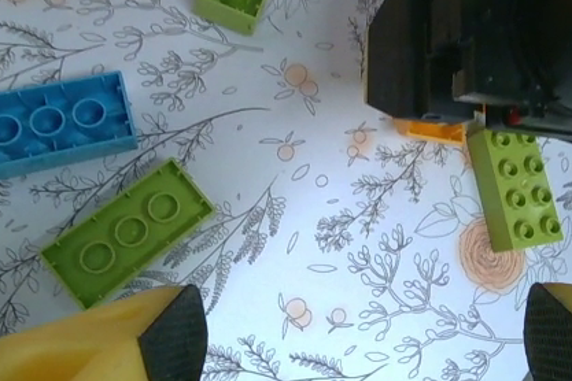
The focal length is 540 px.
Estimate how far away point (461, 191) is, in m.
0.288
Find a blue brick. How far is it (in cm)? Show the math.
Location: (15, 133)
Opposite edges: (36, 87), (50, 168)
Size in pixels = sqrt((50 - 36)^2 + (168 - 87)^2) = 82 px
Actual size ≈ 3.4 cm
Depth = focal length * actual size / size in pixels = 540 * 3.4 / 82 = 22.4 cm
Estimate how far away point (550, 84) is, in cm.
17.8
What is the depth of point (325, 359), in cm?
24.0
